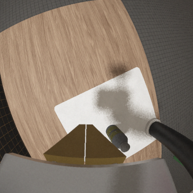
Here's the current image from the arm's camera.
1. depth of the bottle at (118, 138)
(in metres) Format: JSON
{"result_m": 0.34}
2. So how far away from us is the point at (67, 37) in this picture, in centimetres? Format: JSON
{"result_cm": 38}
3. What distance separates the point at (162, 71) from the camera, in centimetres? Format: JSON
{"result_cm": 120}
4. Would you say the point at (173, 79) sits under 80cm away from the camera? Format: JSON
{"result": false}
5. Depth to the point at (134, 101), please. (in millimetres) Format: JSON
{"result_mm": 455}
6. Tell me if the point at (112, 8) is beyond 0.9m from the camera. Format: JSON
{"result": false}
